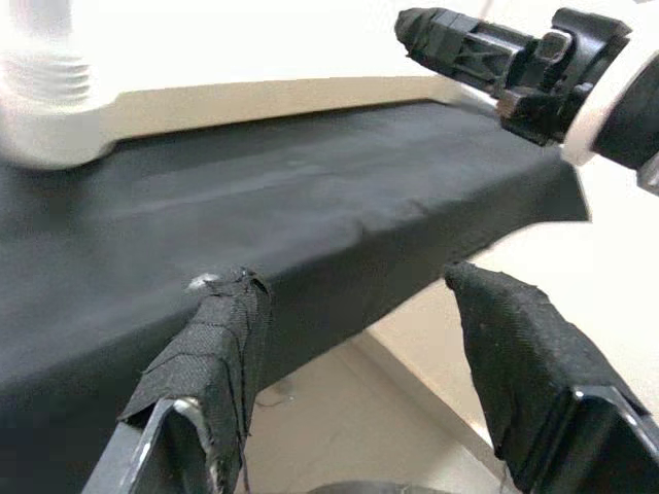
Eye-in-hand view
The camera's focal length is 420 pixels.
<question>How far away does point column 381, row 250 sit from the point where this was shot? I need it in cm.</question>
<answer>26.7</answer>
<question>Depth of point column 342, row 205 from the viewer? I need it in cm.</question>
<answer>27.1</answer>
<question>Point column 480, row 290 is how far from the camera? I need it in cm.</question>
<answer>9.0</answer>
<question>Which has more distance from the camera: point column 250, row 148 or point column 187, row 464?</question>
<answer>point column 250, row 148</answer>
<question>What's the depth to point column 597, row 354? I need it in cm.</question>
<answer>6.8</answer>
<question>Checking: how far is point column 541, row 407 from my camera right now? I need it in cm.</question>
<answer>6.6</answer>
